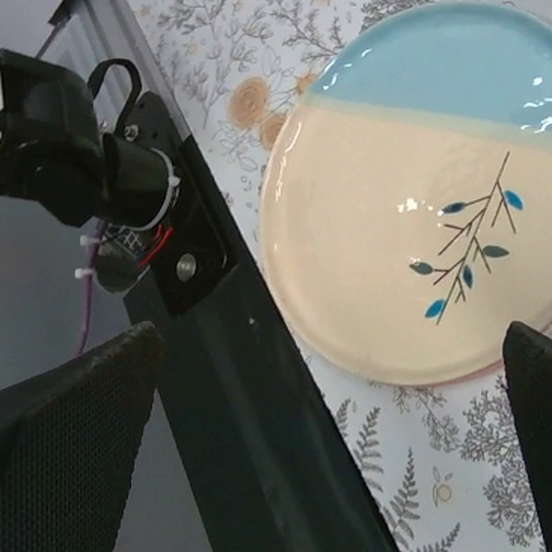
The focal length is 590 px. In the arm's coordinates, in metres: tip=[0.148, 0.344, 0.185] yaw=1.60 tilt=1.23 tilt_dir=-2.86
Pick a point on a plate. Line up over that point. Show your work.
Plate: pixel (441, 190)
Going straight down, the gripper lands at: (536, 378)
Offset right in the picture ≈ -0.035 m
Offset up in the picture ≈ 0.097 m
Picture right, in the arm's axes = (cos(yaw), sin(yaw)) = (cos(1.60), sin(1.60)) = (-0.029, 1.000)
Picture up, in the arm's axes = (-sin(yaw), cos(yaw)) = (-1.000, -0.029)
Move = offset right * picture right + offset up * picture up = -0.035 * (-0.029, 1.000) + 0.097 * (-1.000, -0.029) = (-0.096, -0.038) m
Target = tip + move = (0.148, 0.344) + (-0.096, -0.038) = (0.052, 0.306) m
Distance to move = sqrt((-0.096)^2 + (-0.038)^2) = 0.103 m
Lined up to begin with (within 0.02 m)? 0.103 >= 0.02, so no
